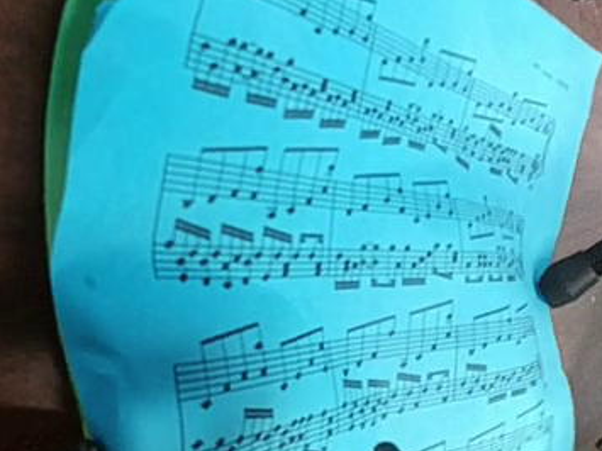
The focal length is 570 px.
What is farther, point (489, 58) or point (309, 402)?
point (489, 58)

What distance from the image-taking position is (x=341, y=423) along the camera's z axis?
5.16 inches

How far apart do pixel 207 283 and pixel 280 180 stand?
29 millimetres

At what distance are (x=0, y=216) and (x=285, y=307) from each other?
6.3cm

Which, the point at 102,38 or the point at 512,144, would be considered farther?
the point at 512,144

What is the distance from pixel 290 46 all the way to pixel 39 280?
72 mm

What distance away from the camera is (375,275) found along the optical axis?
0.15 meters

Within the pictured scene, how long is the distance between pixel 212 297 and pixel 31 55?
0.06 meters

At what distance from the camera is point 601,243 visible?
0.708 ft

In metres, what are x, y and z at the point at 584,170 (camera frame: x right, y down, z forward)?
(0.159, -0.028, 0.293)

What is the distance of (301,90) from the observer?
125mm

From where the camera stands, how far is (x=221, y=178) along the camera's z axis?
0.11 metres

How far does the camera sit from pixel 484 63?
6.72 inches

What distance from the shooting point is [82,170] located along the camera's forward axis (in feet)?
0.30

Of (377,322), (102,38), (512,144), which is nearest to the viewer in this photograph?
(102,38)

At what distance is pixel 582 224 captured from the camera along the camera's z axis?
28.3cm

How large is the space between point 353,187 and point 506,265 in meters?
0.09

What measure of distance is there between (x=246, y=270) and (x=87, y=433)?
0.149ft

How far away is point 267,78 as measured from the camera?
11.8 cm

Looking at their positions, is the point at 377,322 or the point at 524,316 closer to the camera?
the point at 377,322

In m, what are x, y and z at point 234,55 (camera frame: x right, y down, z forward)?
(-0.013, -0.035, 0.112)

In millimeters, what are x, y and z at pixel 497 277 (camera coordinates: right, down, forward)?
(69, 19, 192)

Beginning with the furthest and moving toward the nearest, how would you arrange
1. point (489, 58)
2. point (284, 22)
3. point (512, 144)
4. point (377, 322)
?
point (512, 144) → point (489, 58) → point (377, 322) → point (284, 22)
